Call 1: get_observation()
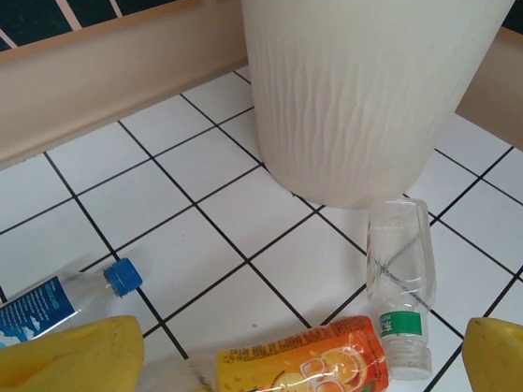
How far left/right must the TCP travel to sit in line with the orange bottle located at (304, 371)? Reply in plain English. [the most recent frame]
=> Roughly 0.003 meters to the right.
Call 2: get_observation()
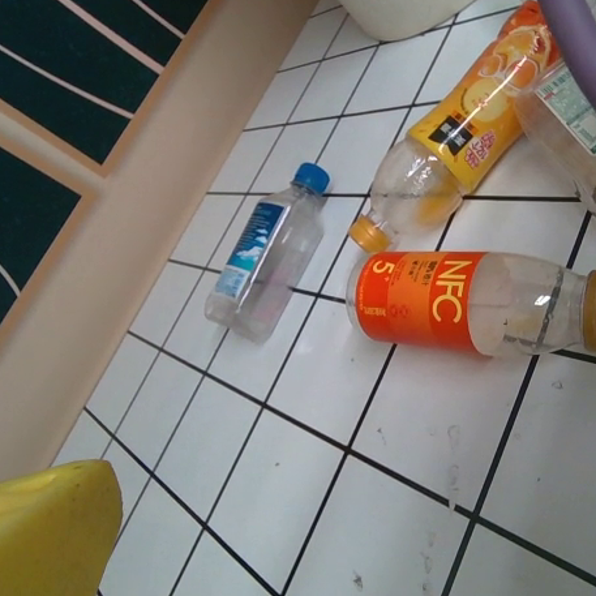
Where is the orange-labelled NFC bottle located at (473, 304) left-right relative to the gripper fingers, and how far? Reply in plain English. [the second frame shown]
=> Something like 0.053 meters to the right.
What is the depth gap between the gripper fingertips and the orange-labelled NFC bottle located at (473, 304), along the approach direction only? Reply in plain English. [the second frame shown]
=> Something like 0.170 meters.
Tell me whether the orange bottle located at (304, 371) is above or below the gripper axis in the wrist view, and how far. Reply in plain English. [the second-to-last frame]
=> Offset is 0.154 meters down.
